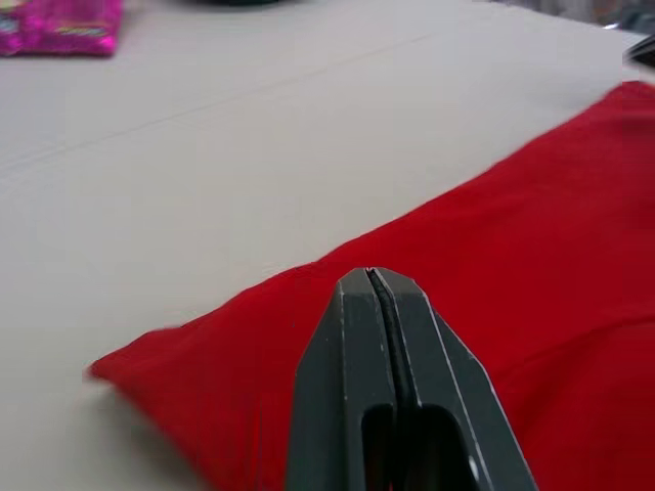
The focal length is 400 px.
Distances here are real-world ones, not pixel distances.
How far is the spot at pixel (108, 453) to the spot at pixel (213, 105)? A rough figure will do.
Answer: 27 centimeters
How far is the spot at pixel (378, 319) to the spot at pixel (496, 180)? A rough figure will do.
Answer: 19 centimeters
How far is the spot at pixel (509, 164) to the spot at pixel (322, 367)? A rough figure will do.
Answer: 23 centimeters
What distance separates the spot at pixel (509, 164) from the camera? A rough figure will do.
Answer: 25 centimeters
